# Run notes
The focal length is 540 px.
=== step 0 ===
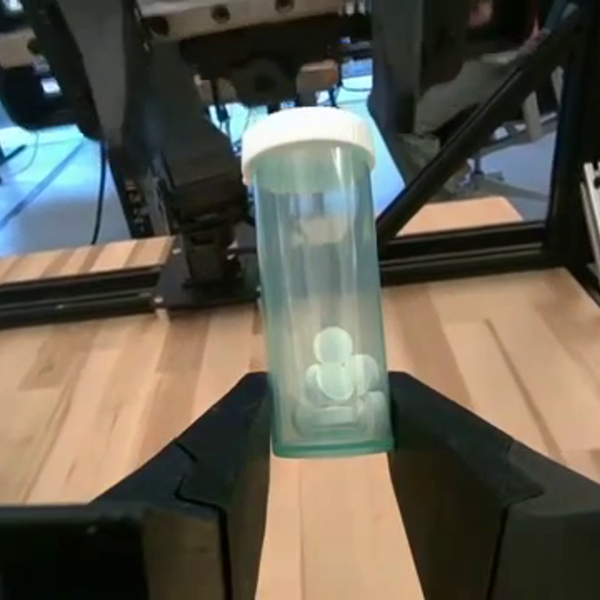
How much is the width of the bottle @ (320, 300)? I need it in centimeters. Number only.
2.3
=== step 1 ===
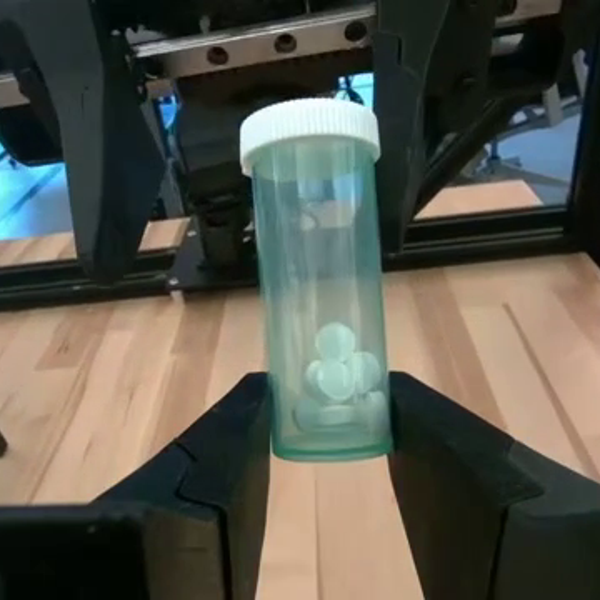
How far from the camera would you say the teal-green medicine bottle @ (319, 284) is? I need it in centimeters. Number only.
10.1
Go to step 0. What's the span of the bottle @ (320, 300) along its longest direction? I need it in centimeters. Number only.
6.5
